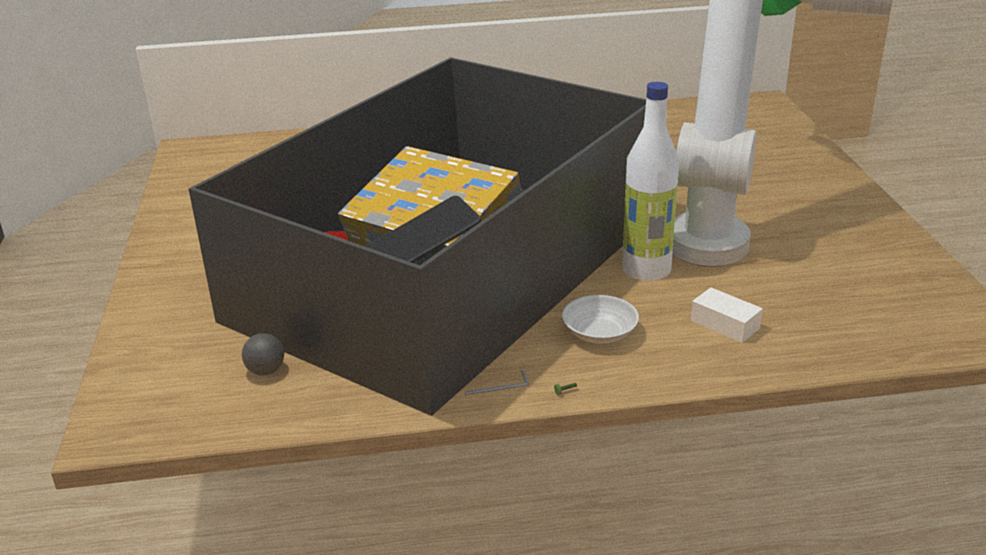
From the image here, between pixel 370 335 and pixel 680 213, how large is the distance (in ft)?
2.226

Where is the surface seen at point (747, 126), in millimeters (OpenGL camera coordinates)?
(511, 302, -2062)

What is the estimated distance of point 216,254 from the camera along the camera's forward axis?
143.0cm

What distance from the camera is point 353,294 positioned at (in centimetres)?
129.4

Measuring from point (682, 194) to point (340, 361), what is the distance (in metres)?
0.745

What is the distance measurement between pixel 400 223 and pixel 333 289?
0.147 m

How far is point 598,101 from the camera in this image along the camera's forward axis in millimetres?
1670

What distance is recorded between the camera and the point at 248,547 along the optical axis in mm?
2317

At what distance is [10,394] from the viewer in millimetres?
2824

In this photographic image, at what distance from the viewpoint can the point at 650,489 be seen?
2442 millimetres

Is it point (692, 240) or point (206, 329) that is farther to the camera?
point (692, 240)

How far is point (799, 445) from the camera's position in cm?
256.0

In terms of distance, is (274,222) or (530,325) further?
(530,325)

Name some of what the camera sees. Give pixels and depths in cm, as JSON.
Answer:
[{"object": "bottle", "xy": [651, 193], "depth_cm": 150.1}, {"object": "ball", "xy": [263, 354], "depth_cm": 136.5}]

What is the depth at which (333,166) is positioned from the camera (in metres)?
1.626

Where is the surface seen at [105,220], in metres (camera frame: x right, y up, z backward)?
(-1.388, 0.205, -3.679)

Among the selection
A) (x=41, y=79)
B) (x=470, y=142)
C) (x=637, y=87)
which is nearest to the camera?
(x=470, y=142)

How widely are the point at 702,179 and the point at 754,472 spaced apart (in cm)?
115.7
